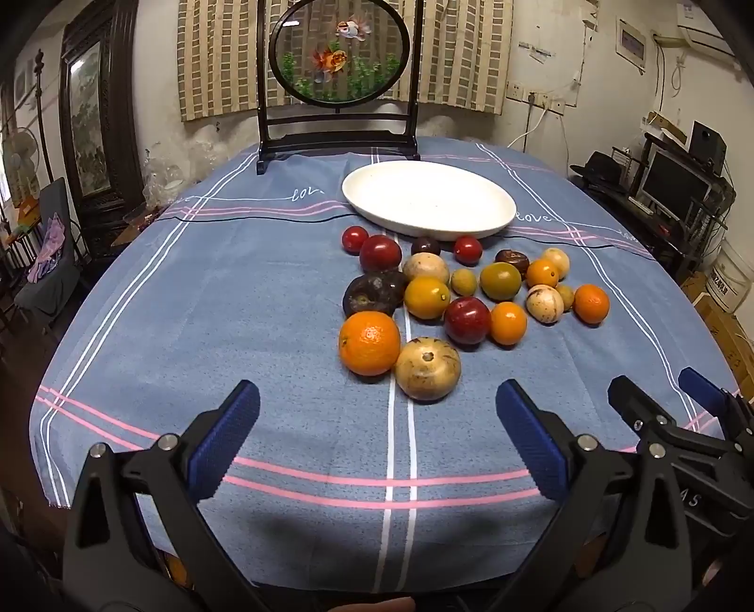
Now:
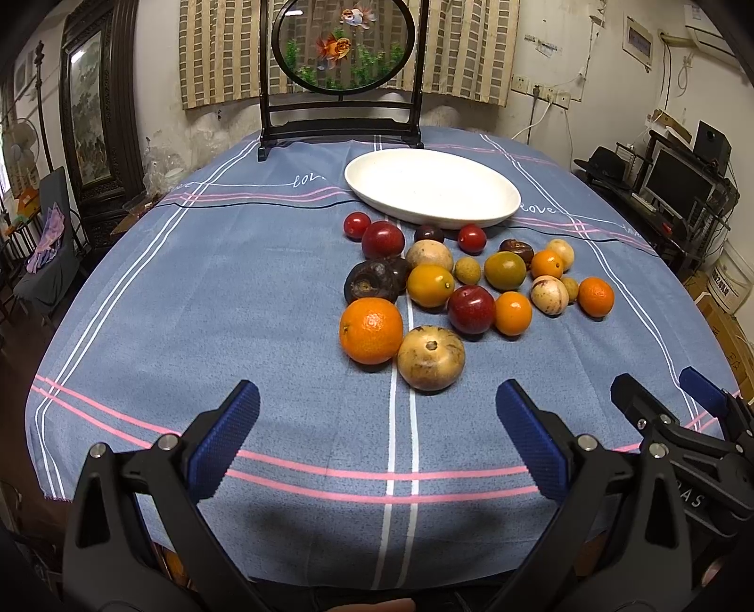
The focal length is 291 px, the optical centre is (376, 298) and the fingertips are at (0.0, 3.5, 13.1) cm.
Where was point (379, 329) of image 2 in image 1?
[376, 341]
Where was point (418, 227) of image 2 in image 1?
[414, 239]
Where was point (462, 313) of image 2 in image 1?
[458, 324]
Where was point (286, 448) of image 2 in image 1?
[288, 457]
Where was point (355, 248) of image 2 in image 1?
[353, 261]
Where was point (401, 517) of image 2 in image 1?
[400, 522]
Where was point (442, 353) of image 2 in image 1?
[438, 364]
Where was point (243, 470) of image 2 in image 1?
[247, 477]
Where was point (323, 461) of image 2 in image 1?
[324, 468]
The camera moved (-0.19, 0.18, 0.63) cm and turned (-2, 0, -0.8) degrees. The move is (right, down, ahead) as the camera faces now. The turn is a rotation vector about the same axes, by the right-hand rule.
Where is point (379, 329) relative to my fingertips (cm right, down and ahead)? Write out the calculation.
Same point in image 1: (376, 341)
Lens distortion: small
With the camera's turn undone = (376, 341) rotated by (2, 0, 0.8) degrees = (375, 331)
Shift in x = 375 - 379 = -4 px, too small to triangulate
Depth: about 18.3 cm
Right of the camera = (x - centre x) * depth / focal length = (379 - 376) * 18.3 / 291 = 0.2 cm
Down from the camera = (y - centre y) * depth / focal length = (329 - 298) * 18.3 / 291 = 1.9 cm
From the fingertips = (right, down, depth) - fingertips = (0.2, 1.9, 18.3) - (0.0, 3.5, 13.1) = (0.2, -1.6, 5.2) cm
Would closing now pinch that exact spot? no
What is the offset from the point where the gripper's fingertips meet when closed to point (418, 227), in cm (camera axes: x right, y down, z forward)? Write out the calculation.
Same point in image 1: (414, 239)
Lens distortion: small
With the camera's turn undone = (414, 239) rotated by (2, 0, 0.8) degrees = (415, 229)
Shift in x = 415 - 418 = -3 px, too small to triangulate
Depth: about 30.4 cm
Right of the camera: about 4.4 cm
Down from the camera: about -7.7 cm
From the fingertips = (right, down, depth) - fingertips = (4.4, -7.7, 30.4) - (0.0, 3.5, 13.1) = (4.4, -11.2, 17.3) cm
Would closing now pinch that exact spot? no
